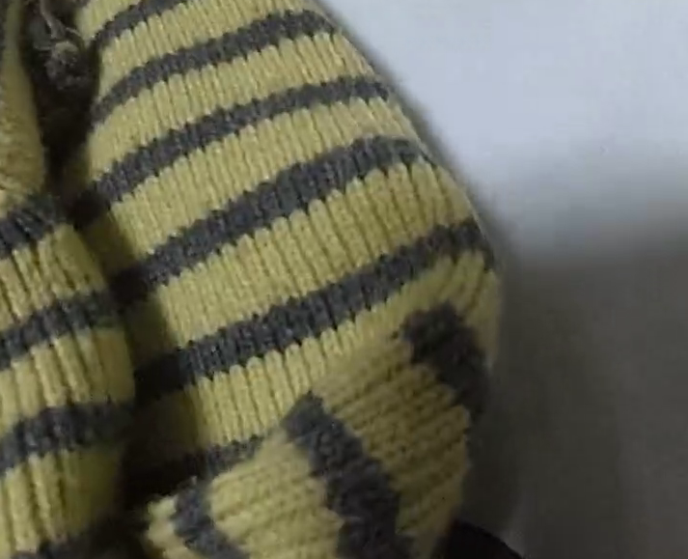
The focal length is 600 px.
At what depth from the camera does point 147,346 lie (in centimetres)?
7.8

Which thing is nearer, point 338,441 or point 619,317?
point 338,441

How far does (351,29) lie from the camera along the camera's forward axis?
117 mm

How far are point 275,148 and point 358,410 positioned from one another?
3.9 centimetres

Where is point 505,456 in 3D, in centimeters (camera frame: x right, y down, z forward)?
(2.7, 2.7, 9.0)

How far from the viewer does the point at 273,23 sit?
0.095 meters

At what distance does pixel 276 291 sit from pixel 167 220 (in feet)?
0.066

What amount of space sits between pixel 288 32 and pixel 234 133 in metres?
0.024

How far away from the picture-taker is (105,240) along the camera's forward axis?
8.3 cm

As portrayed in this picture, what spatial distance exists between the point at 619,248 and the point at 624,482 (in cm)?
3.5

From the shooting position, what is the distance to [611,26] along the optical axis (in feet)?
0.304

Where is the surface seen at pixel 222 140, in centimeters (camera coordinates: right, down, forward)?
(-1.7, -2.1, 8.5)

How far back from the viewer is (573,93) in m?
0.095

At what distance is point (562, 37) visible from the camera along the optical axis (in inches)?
3.81

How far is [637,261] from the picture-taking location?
8.6 centimetres

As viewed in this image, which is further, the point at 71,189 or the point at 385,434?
the point at 71,189

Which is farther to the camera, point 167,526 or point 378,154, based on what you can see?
point 378,154

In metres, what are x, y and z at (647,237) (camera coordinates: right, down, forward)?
(0.049, -0.007, 0.086)

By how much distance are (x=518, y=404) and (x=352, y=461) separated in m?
0.038

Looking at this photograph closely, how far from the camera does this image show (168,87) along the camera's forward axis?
0.089 m

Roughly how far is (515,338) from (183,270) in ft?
0.172
